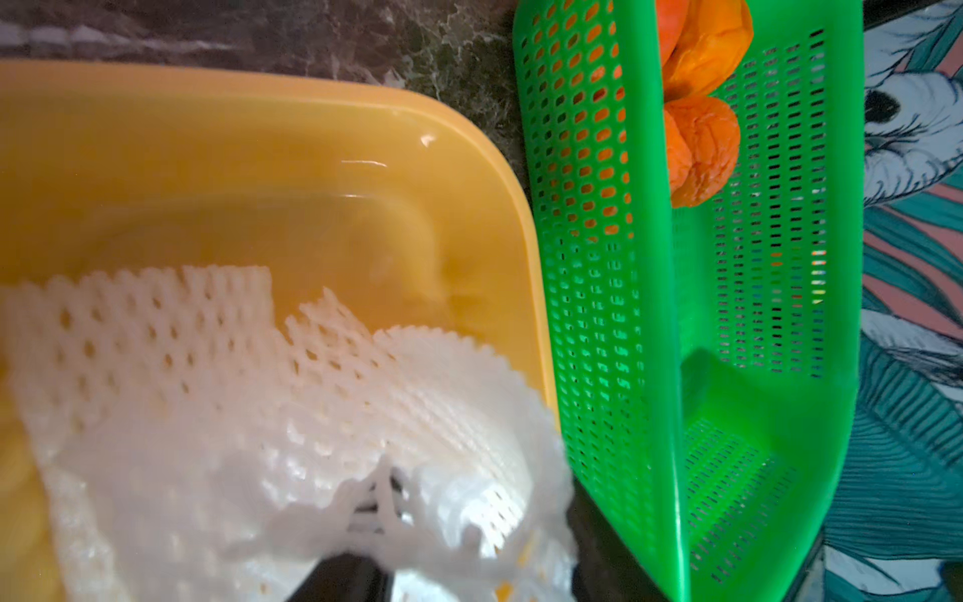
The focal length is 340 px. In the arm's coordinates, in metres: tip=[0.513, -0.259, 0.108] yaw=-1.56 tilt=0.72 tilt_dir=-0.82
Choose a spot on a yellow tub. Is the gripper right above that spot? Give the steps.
Yellow tub: at (342, 184)
Where the gripper would land: (389, 409)
Error right in the picture ≈ -0.020 m
Error up in the picture ≈ 0.092 m
Picture right, in the arm's axes = (cos(yaw), sin(yaw)) = (cos(-1.56), sin(-1.56)) = (0.011, -1.000)
Picture up, in the arm's axes = (-sin(yaw), cos(yaw)) = (1.000, 0.011)
Move = error right * picture right + error up * picture up = -0.020 * (0.011, -1.000) + 0.092 * (1.000, 0.011) = (0.092, 0.021) m
Target = tip + move = (0.513, -0.259) + (0.092, 0.021) = (0.605, -0.238) m
Length of the move = sqrt(0.092^2 + 0.021^2) = 0.094 m
Lined up (within 0.02 m)? 0.094 >= 0.02, so no
